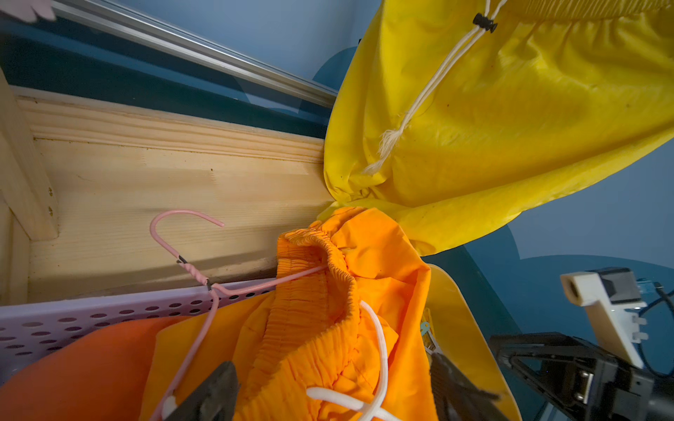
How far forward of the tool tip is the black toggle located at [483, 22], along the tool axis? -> The black toggle located at [483, 22]: 24.2 cm.
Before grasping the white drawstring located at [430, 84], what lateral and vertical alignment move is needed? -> Move 11.9 cm to the right and 10.5 cm up to align with the white drawstring located at [430, 84].
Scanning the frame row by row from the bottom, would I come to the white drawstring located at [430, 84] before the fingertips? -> No.
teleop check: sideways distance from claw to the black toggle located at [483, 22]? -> 15.4 cm to the right or so.
